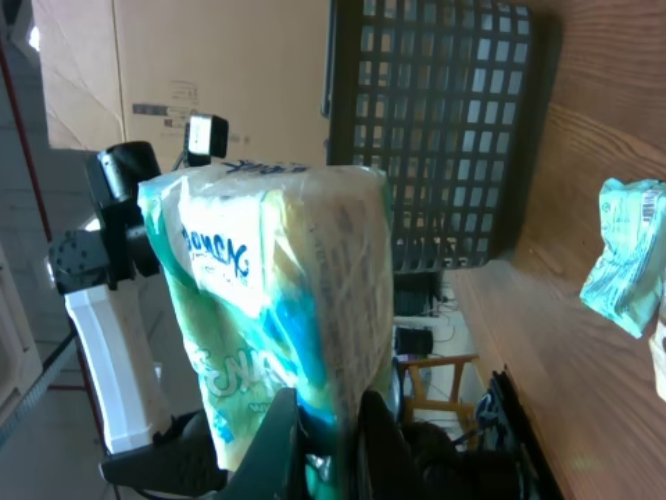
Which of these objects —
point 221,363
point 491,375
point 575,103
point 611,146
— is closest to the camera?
point 221,363

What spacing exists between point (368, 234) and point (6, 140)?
12.724 feet

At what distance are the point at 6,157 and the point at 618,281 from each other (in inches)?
151.28

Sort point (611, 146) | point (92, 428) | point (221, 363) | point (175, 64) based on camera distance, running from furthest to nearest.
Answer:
point (92, 428)
point (175, 64)
point (611, 146)
point (221, 363)

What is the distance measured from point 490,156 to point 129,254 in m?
0.447

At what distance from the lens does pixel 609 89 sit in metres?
0.428

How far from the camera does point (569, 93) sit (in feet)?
1.656

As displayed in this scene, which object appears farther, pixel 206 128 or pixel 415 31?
pixel 415 31

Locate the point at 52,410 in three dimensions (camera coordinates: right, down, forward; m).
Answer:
(-2.255, 1.287, 3.649)

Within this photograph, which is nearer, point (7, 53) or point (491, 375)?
point (491, 375)

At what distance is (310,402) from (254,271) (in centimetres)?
2.5

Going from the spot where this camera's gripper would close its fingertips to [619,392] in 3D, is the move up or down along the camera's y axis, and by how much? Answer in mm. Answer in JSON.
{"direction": "down", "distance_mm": 93}

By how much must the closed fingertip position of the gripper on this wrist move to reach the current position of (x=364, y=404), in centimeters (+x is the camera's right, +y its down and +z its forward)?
(0.3, -0.6, -1.3)

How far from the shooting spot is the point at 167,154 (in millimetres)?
910

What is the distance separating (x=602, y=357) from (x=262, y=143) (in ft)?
2.279

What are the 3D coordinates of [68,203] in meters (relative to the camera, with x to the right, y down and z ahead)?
(-1.969, -0.347, 3.385)

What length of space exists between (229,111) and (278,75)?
0.117 m

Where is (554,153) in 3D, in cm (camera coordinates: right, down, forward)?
(26.7, -11.6, 53.4)

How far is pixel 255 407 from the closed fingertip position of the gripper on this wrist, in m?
0.020

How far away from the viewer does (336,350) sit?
7.7 centimetres

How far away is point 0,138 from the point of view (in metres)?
3.119

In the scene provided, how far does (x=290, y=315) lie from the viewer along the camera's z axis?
0.240ft

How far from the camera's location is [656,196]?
1.094 ft

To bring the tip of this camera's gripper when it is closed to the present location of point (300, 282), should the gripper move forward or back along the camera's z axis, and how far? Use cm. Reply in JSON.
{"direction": "back", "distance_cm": 2.4}

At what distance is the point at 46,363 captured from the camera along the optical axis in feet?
9.883

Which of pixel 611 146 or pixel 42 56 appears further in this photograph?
pixel 42 56

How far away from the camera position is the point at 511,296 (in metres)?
0.641
